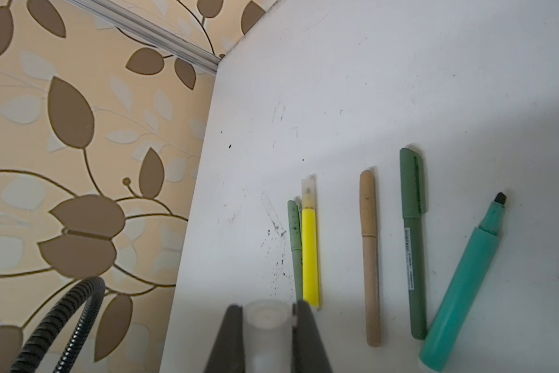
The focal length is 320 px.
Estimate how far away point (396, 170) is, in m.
0.29
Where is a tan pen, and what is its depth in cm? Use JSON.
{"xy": [366, 181], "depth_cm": 30.2}
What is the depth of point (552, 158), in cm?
19.9
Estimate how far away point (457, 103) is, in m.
0.26
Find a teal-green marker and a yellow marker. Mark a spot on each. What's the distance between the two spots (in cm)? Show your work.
Teal-green marker: at (482, 246), depth ≈ 21.2 cm
Yellow marker: at (309, 221), depth ≈ 35.1 cm
Difference across the image ≈ 9.5 cm
Depth difference = 35.1 − 21.2 = 13.9 cm
Straight-line distance = √(difference across the image² + depth difference²) = √(9.5² + 13.9²) = 16.8 cm
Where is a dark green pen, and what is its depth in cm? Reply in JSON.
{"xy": [410, 159], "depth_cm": 27.3}
